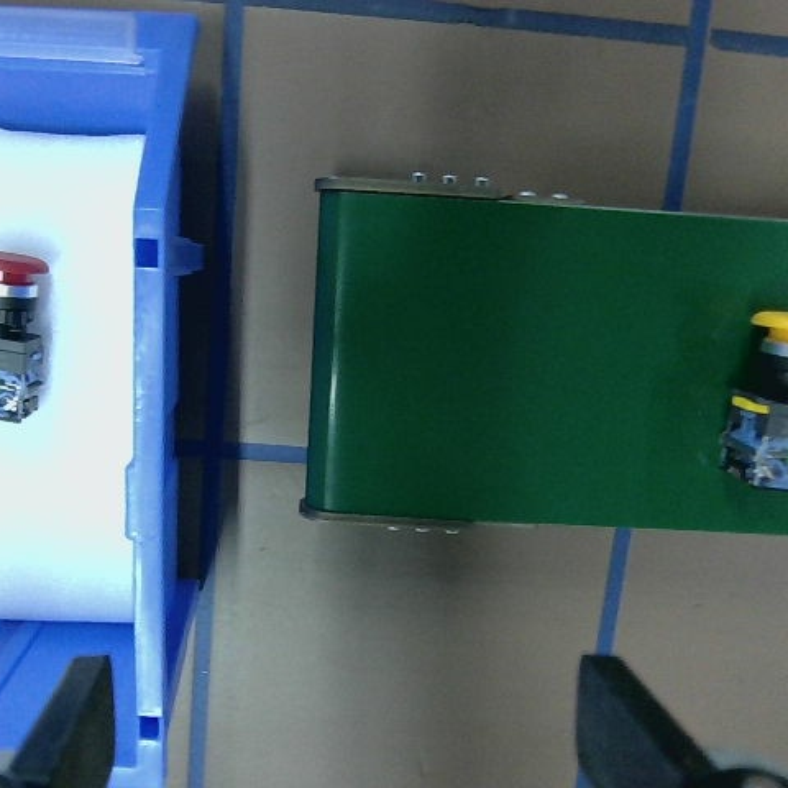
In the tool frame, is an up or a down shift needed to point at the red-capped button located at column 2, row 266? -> It's up in the gripper's frame.
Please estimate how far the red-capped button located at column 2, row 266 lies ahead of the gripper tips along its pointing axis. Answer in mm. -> 197 mm ahead.
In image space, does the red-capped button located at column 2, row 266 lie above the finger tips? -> Yes.
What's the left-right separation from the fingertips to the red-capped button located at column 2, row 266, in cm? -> Maybe 14.6 cm left.
